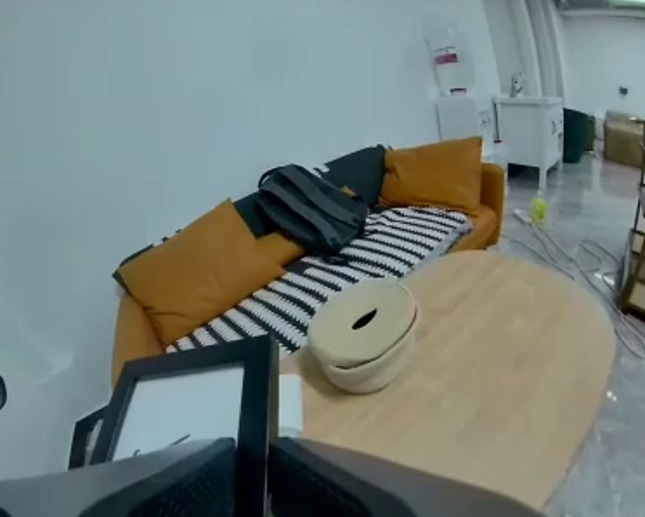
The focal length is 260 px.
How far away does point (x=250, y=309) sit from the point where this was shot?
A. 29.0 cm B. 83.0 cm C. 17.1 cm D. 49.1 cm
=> B.
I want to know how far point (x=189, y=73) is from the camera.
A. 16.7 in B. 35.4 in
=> B.
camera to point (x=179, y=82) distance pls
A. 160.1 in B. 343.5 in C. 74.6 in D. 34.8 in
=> D.
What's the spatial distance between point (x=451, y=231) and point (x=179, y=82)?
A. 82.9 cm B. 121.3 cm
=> B.
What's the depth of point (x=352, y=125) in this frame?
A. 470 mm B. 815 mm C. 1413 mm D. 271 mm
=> C.
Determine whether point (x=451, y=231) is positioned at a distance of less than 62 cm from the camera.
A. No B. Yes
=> A.
